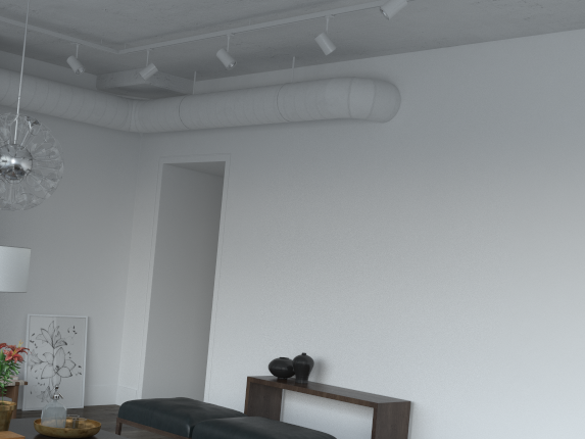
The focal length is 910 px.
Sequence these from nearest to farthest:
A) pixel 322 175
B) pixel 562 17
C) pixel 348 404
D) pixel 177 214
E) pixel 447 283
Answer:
pixel 562 17, pixel 447 283, pixel 348 404, pixel 322 175, pixel 177 214

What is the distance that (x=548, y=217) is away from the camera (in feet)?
19.5

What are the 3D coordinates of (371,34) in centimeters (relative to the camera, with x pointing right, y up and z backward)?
(57, 133, -654)

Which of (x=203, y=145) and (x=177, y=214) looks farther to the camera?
(x=177, y=214)

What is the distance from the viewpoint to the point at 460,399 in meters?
6.26

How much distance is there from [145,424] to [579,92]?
3.70m

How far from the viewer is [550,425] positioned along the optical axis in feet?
18.9

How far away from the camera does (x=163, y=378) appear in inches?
356

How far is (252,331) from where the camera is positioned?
25.7 ft

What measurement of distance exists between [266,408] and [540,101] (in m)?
3.24

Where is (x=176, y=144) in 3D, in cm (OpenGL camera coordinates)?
(-113, 73, -888)

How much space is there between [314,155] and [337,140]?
27cm

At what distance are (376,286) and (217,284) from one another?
187 centimetres

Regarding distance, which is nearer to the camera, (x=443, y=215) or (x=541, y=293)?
(x=541, y=293)

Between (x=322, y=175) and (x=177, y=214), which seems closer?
(x=322, y=175)

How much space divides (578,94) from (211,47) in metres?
2.97

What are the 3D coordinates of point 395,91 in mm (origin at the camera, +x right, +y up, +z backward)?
(787, 974, -6927)

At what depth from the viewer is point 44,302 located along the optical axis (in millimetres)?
8560

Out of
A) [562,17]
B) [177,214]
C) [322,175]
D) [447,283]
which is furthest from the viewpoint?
[177,214]

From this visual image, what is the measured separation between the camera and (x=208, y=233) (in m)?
9.44

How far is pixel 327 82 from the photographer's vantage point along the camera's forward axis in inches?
274

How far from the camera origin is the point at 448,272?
6.45 meters

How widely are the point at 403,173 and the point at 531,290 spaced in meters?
1.42
